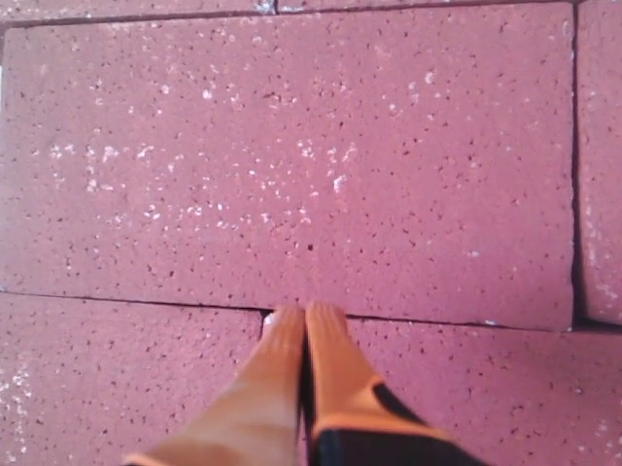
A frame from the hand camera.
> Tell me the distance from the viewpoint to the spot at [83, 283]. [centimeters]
The spot at [83, 283] sits about 20.2 centimeters away.
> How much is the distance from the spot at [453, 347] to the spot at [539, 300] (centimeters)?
Just about 3.3 centimeters.
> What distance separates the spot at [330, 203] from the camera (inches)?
I'd say 7.2 inches.
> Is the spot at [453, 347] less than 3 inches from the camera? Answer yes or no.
no
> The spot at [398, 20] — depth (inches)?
It's 7.2 inches away.
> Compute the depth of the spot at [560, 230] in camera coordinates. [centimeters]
It's about 16.7 centimeters away.
